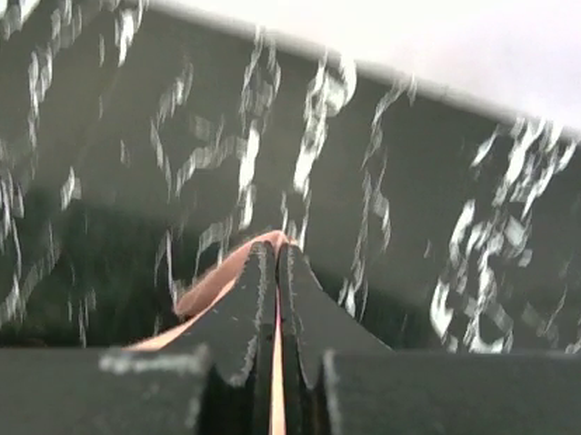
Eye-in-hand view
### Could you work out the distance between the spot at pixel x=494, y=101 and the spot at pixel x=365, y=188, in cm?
roughly 10.2 centimetres

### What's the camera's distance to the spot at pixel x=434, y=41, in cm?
roughly 30.7 centimetres

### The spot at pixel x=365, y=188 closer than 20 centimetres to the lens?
no

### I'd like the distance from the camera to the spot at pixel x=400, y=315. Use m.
roughly 0.325 metres

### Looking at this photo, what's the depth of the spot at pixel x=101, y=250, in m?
roughly 0.306 metres

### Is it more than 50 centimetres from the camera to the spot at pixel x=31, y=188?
no

